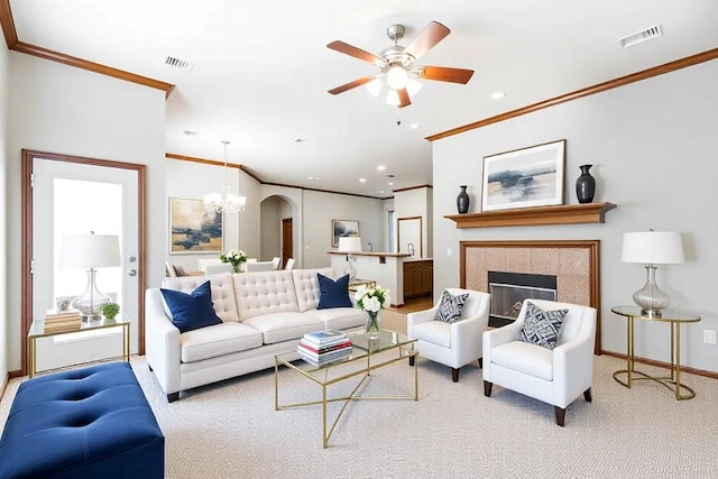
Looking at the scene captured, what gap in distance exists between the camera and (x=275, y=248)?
11.6 metres

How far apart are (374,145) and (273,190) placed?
4.30 metres

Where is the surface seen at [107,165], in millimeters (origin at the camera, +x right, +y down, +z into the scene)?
(-2523, -742, 3609)

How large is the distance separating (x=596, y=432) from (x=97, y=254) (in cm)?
368

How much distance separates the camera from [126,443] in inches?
57.4

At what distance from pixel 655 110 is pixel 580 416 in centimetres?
305

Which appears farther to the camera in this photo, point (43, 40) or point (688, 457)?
point (43, 40)

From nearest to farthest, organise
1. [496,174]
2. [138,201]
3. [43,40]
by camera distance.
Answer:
[43,40]
[138,201]
[496,174]

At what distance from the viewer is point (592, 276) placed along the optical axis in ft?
13.0

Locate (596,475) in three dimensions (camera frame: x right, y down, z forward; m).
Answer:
(1.28, 1.27, 1.94)

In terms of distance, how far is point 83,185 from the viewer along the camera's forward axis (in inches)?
139

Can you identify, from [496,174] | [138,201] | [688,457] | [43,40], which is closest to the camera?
[688,457]

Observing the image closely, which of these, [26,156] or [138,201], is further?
[138,201]

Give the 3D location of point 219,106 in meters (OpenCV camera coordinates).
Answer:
(-1.72, -1.64, 4.43)

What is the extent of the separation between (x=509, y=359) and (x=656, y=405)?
1.17 m

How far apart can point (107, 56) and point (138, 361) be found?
9.63ft

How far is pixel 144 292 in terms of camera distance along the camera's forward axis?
381cm

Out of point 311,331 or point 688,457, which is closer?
point 688,457

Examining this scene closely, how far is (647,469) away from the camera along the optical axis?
1.99 meters

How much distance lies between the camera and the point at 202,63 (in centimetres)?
338

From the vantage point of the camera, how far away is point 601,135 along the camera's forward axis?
12.9 feet

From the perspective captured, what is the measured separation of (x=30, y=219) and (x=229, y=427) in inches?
105

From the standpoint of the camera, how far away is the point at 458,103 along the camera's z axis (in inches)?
171
